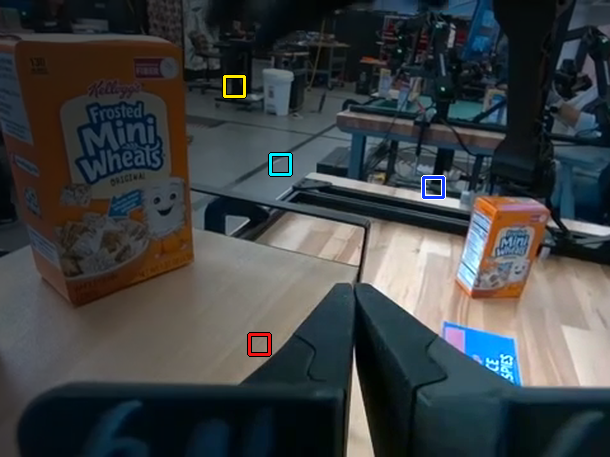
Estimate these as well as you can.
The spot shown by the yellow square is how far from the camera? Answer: 20.2 ft
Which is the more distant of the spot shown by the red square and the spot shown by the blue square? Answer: the spot shown by the blue square
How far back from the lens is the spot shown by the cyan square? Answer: 12.8 ft
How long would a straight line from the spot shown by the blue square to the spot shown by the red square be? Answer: 9.4 ft
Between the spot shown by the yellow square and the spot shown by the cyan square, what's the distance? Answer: 9.2 ft
